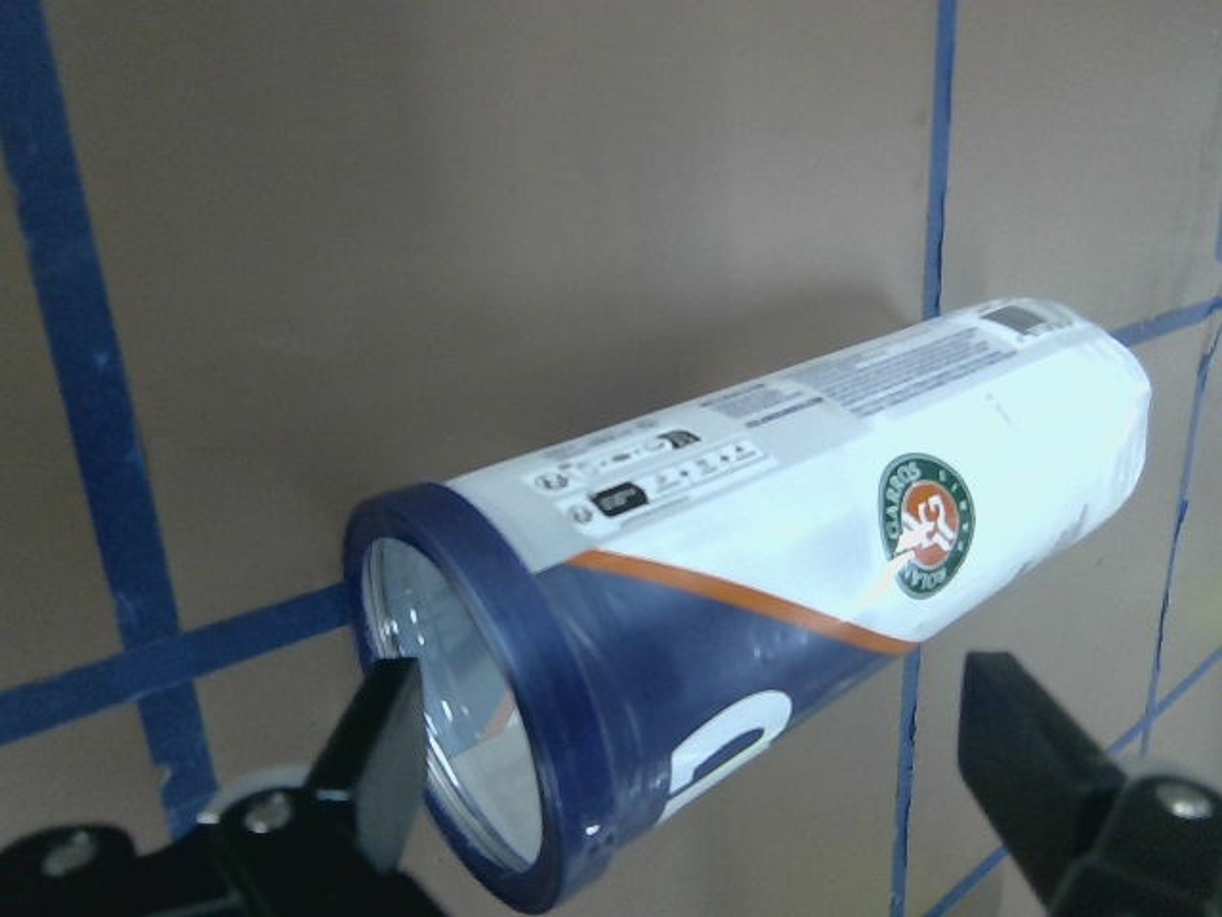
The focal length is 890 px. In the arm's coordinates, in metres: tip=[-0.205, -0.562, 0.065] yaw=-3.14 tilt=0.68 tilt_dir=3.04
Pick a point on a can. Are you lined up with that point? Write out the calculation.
Can: pixel (625, 602)
Where the gripper would land if lowered vertically: (690, 672)
Gap right in the picture ≈ -0.017 m
Gap up in the picture ≈ 0.020 m
Picture right, in the arm's axes = (cos(yaw), sin(yaw)) = (cos(-3.14), sin(-3.14)) = (-1.000, -0.002)
Picture up, in the arm's axes = (-sin(yaw), cos(yaw)) = (0.002, -1.000)
Move = gap right * picture right + gap up * picture up = -0.017 * (-1.000, -0.002) + 0.020 * (0.002, -1.000) = (0.017, -0.020) m
Goal = tip + move = (-0.205, -0.562) + (0.017, -0.020) = (-0.188, -0.582) m
Length of the move = sqrt(0.017^2 + (-0.020)^2) = 0.026 m
Lined up (within 0.02 m)? 0.026 >= 0.02, so no
